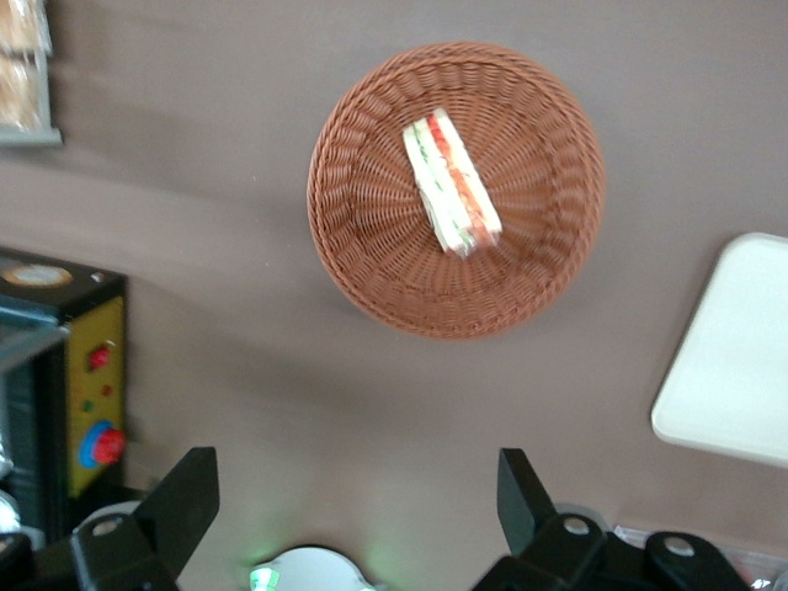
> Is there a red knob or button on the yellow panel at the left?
Yes, there is a red one with a blue ring around it on the yellow panel.
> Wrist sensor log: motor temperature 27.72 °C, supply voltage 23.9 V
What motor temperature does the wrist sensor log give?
The log gives a motor temperature of 27.72 °C.
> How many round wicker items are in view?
Just one
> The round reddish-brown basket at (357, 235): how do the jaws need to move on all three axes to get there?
left by 3.0 centimeters, up by 6.3 centimeters and forward by 38.8 centimeters
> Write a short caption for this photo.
A robot gripper's view over a grey tabletop
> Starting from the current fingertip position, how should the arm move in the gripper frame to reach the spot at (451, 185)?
right by 6.2 centimeters, up by 11.1 centimeters and forward by 29.0 centimeters
